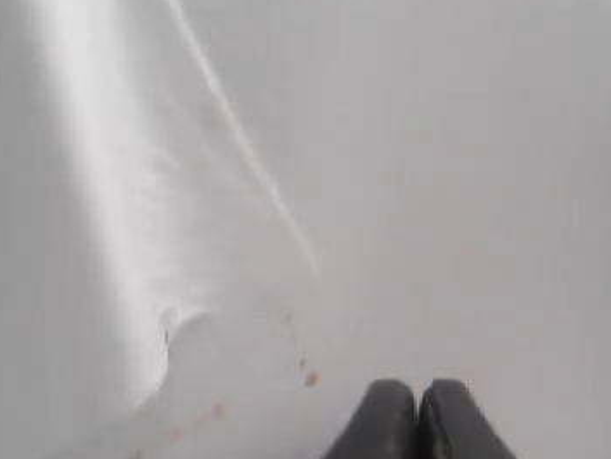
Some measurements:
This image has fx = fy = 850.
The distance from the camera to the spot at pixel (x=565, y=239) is 0.67 metres.
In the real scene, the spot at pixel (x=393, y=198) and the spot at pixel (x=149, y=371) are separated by 0.23 metres, point to point.
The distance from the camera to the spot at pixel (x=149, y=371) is 0.67 metres.
